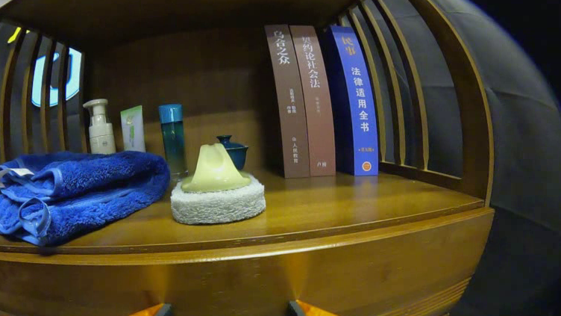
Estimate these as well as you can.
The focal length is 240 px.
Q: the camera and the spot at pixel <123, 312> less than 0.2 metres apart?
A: Yes
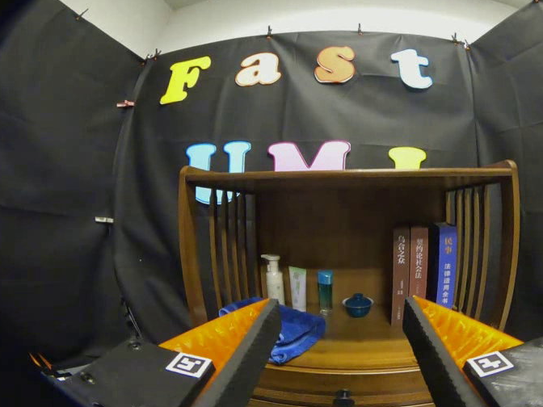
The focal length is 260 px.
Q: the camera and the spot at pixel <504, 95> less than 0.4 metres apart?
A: No
